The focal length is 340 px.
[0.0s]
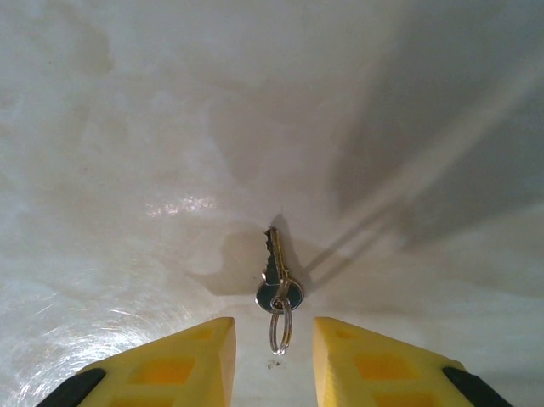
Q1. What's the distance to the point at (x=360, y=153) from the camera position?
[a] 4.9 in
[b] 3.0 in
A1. [b] 3.0 in

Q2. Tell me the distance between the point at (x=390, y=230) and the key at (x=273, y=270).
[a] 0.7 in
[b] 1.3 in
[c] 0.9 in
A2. [b] 1.3 in

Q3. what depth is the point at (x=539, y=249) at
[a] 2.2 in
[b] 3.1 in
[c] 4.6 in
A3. [b] 3.1 in

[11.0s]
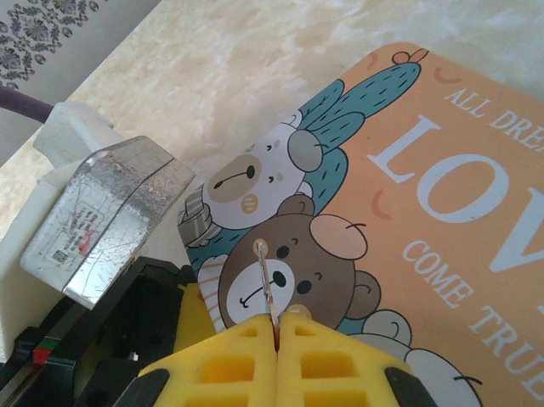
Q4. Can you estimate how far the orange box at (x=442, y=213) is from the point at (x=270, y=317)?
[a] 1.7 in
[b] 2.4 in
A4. [b] 2.4 in

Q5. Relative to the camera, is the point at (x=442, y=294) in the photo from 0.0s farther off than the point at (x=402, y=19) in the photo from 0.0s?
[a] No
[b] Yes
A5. [b] Yes

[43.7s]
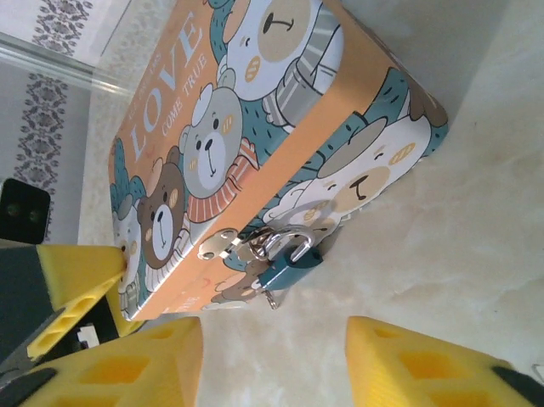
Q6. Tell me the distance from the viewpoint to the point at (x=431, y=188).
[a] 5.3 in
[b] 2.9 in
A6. [a] 5.3 in

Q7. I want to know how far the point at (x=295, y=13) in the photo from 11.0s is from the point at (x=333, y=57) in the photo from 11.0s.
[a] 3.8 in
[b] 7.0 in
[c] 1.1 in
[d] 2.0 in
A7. [a] 3.8 in

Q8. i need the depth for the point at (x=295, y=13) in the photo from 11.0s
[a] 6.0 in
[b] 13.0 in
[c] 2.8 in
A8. [b] 13.0 in

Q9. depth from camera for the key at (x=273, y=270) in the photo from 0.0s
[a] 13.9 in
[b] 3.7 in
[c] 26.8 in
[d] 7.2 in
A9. [b] 3.7 in

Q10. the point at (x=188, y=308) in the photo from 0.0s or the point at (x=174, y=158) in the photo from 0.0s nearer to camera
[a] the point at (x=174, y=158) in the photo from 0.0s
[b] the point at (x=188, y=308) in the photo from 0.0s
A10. [a] the point at (x=174, y=158) in the photo from 0.0s

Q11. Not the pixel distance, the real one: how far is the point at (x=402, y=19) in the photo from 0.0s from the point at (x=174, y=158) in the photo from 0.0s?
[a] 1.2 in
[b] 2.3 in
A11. [b] 2.3 in

